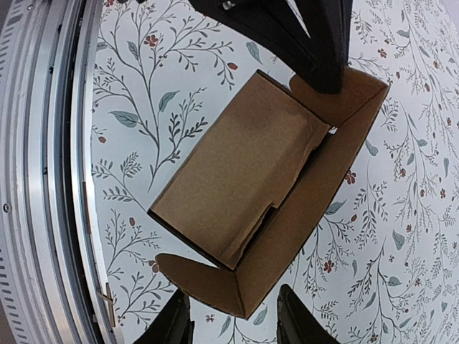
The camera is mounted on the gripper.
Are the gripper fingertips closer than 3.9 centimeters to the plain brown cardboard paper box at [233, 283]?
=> yes
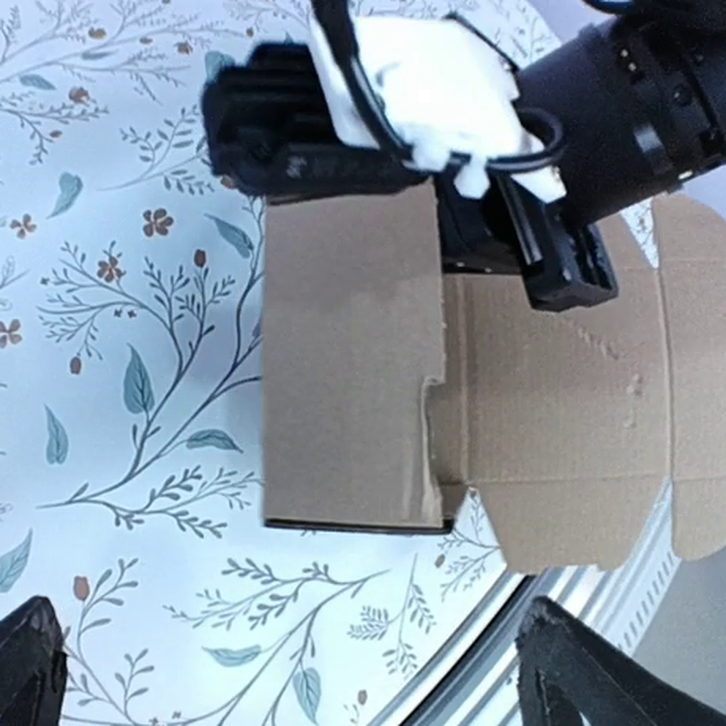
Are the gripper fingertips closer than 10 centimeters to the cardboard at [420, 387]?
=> yes
